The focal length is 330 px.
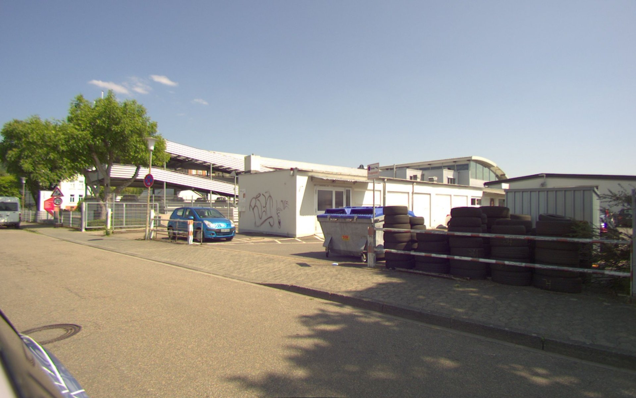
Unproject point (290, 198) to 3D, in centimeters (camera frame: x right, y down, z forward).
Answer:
(-113, 4, 1620)

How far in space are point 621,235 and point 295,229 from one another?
39.5 ft

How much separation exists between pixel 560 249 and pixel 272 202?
13.5m

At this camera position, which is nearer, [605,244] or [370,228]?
[605,244]

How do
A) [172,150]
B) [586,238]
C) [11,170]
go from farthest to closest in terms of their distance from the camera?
[11,170] > [172,150] > [586,238]

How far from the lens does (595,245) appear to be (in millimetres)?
5339

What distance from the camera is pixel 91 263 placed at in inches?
363

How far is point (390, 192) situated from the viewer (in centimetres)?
2056

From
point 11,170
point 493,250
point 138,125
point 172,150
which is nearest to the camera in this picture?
point 493,250

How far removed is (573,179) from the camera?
1426 inches

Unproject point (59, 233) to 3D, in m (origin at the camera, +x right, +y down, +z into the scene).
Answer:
(-16.58, 2.24, 21.59)

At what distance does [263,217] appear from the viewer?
18.1m

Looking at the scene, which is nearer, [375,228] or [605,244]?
[605,244]

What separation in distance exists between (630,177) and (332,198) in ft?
112

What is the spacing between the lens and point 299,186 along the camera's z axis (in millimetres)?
15941

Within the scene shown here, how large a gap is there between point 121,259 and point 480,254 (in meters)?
9.95

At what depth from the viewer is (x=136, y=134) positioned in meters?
26.2

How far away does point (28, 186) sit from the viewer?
3824 centimetres

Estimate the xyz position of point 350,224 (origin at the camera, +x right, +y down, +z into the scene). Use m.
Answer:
(0.99, 0.67, 8.71)

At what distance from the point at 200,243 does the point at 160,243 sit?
5.75 feet

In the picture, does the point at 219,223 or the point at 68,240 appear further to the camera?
the point at 68,240

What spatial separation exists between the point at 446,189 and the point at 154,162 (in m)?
23.2

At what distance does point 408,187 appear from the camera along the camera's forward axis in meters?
21.6
